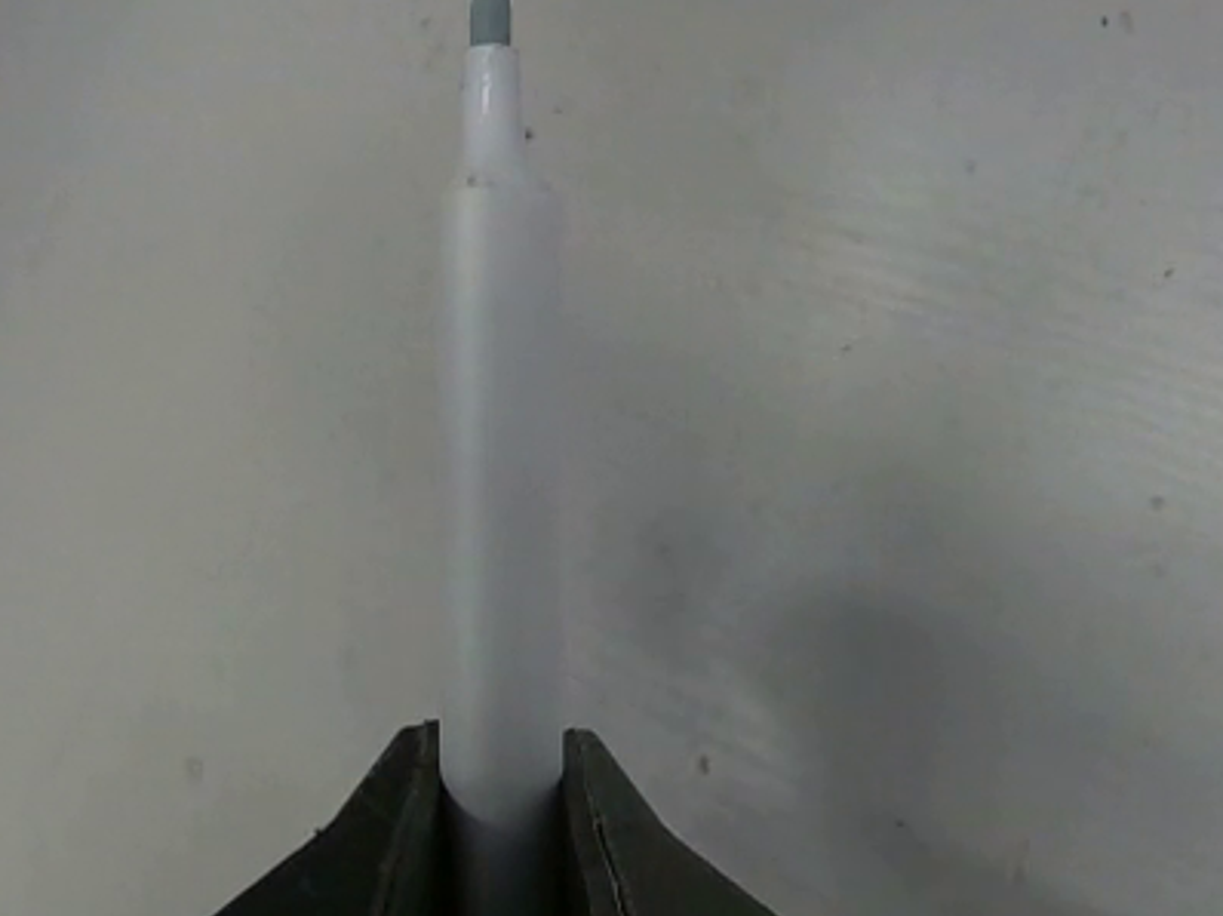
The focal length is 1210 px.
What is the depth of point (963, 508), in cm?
18.1
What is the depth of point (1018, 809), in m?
0.18
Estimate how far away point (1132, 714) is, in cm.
17.1
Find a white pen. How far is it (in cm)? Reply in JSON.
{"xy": [505, 219], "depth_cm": 11.8}
